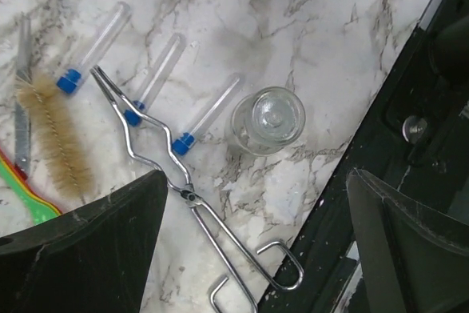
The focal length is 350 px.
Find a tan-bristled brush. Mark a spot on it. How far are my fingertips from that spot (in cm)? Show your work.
Where the fingertips would meet: at (258, 177), depth ≈ 14.9 cm
Tan-bristled brush: at (40, 97), depth ≈ 24.0 cm
Ahead = object depth - fingertip depth = 24.0 - 14.9 = 9.1 cm
Right of the fingertips ≈ -15.7 cm
Down from the fingertips ≈ -4.4 cm
Total distance = sqrt(ahead^2 + right^2 + down^2) = sqrt(9.1^2 + (-15.7)^2 + (-4.4)^2) = 18.7 cm
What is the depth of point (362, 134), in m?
0.33
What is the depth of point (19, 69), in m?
0.26
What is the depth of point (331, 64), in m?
0.33
